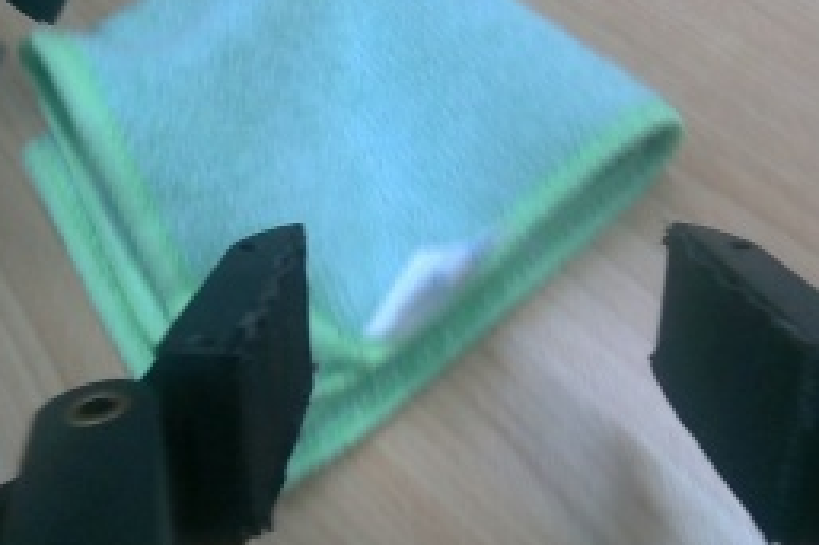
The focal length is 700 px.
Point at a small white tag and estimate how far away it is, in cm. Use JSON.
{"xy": [438, 269], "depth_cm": 14.3}
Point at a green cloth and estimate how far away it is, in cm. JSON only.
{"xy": [326, 87], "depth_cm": 17.4}
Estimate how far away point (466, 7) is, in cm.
17.8
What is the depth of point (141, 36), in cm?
18.4
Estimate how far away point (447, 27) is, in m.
0.18
